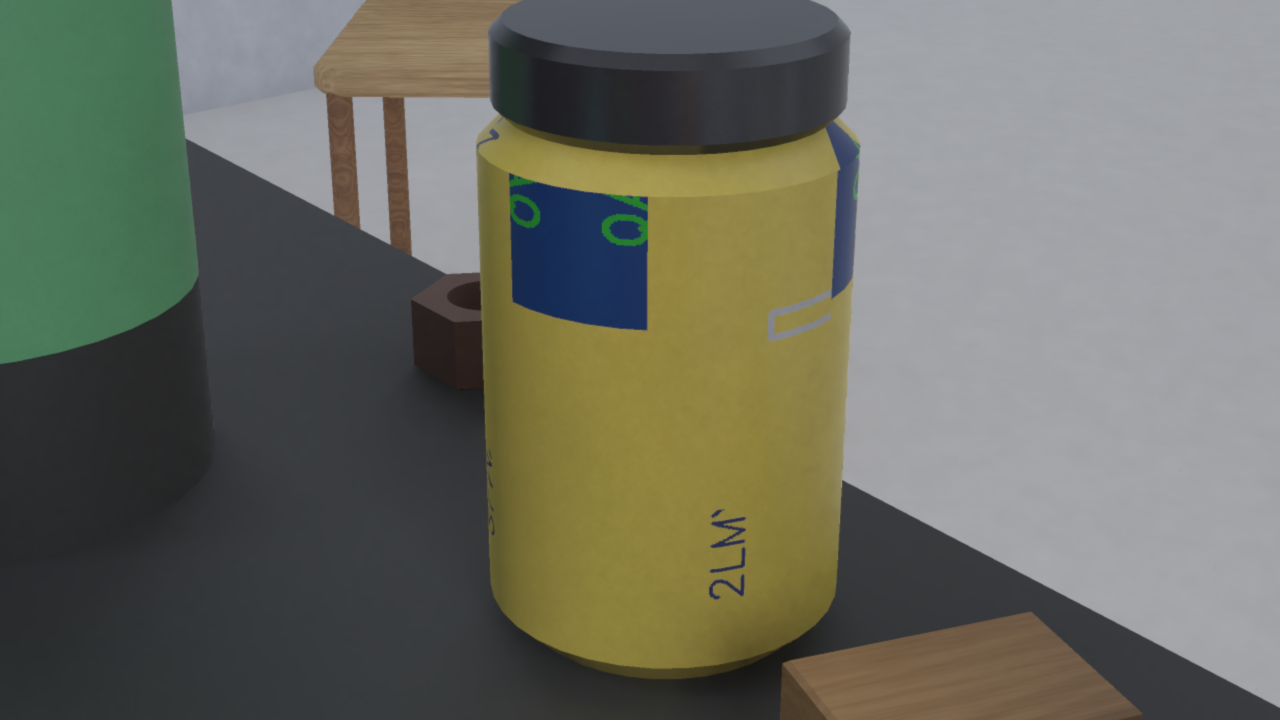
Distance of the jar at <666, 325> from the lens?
Approximately 0.26 m
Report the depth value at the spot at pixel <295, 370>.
Approximately 0.41 m
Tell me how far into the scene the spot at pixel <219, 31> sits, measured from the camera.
Approximately 3.45 m
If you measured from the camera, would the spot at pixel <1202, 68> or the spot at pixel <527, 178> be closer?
The spot at pixel <527, 178>
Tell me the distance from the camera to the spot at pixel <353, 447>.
Approximately 0.37 m
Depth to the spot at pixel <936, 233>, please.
Approximately 2.80 m
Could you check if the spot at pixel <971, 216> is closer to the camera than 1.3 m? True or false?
False
